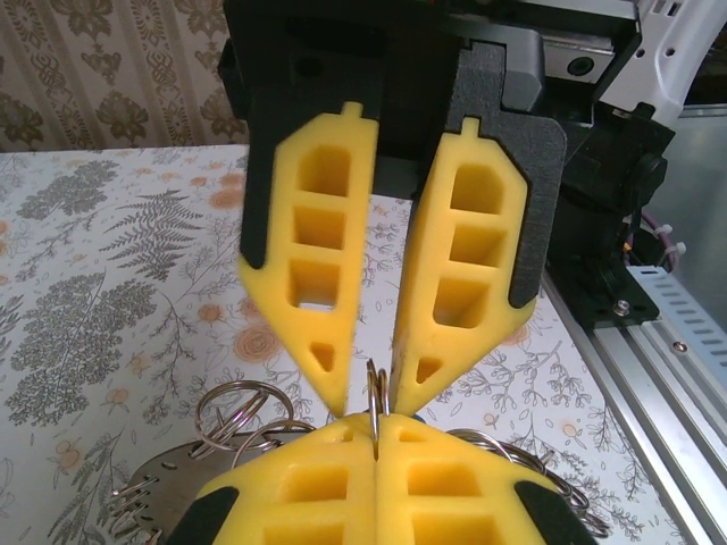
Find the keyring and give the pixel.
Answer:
[381,380]

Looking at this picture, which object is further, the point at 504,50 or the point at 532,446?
the point at 532,446

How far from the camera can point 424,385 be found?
0.302 feet

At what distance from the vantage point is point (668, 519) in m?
0.262

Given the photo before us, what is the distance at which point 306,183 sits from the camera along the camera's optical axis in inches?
3.82

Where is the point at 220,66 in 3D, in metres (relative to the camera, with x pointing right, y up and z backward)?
(-0.040, 0.056, -0.120)

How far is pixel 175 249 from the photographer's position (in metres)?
0.439

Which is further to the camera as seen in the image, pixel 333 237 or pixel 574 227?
pixel 574 227

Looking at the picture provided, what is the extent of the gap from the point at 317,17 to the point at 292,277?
2.22 inches

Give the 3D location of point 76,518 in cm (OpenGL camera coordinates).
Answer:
(-17.1, -14.4, -25.7)

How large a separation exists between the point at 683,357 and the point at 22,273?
583 mm

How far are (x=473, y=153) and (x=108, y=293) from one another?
1.293 ft

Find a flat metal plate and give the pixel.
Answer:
(160, 489)

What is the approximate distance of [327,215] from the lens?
0.093 metres

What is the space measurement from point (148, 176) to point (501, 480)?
574 millimetres

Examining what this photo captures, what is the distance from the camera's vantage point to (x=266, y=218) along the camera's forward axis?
91 millimetres

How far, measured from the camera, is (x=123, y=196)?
50.4 centimetres

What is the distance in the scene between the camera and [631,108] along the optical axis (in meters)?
0.322

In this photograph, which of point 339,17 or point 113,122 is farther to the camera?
point 113,122
